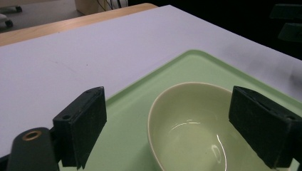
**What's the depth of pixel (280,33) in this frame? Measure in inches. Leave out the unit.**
9.4

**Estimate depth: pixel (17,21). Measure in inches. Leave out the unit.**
54.8

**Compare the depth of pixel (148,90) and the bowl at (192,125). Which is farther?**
pixel (148,90)

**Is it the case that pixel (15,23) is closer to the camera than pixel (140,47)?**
no

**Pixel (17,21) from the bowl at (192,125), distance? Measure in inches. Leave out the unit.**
72.8

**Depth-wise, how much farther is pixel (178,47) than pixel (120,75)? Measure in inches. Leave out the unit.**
3.7

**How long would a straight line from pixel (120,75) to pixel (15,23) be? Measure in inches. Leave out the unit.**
66.1

